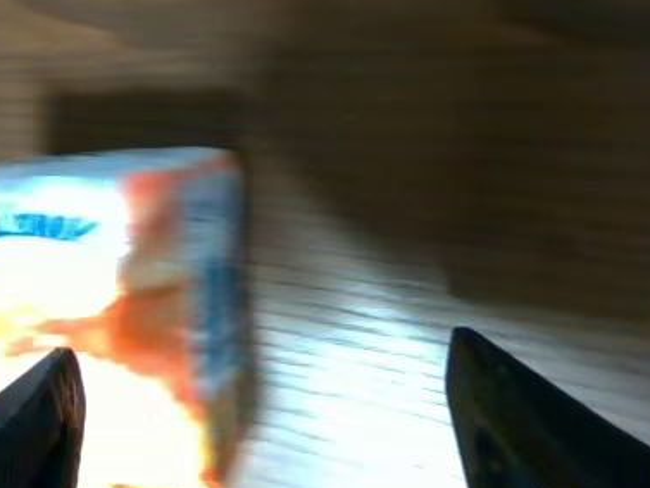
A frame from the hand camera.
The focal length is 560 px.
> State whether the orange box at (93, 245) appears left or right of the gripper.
From what I can see, left.
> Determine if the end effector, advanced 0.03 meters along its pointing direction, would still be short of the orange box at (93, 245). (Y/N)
N.
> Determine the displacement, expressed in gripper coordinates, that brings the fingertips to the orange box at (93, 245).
It's 0.027 meters to the left, 0.021 meters up and 0.012 meters forward.
